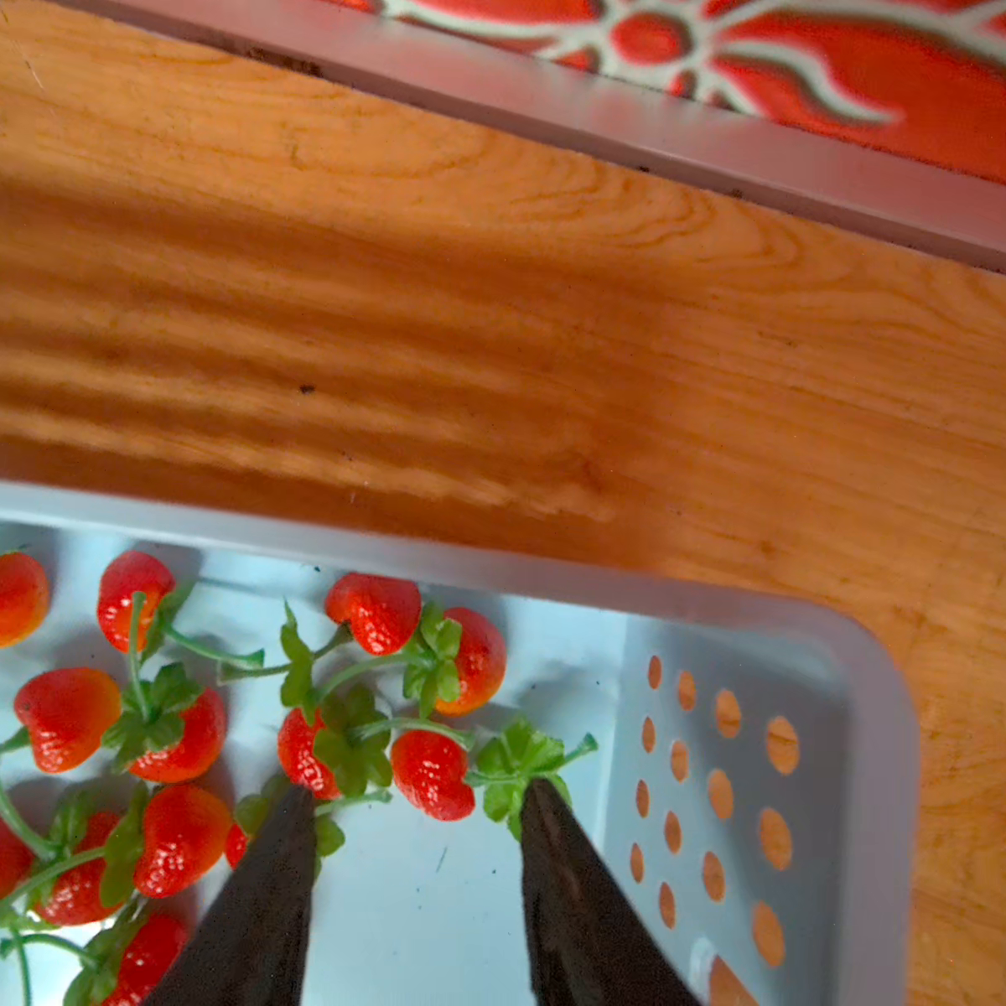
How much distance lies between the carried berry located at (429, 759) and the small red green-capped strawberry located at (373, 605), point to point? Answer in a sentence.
My estimate is 1.7 in.
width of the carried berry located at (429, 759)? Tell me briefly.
About 0.8 in.
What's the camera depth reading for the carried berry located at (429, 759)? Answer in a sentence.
It's 6.1 in away.
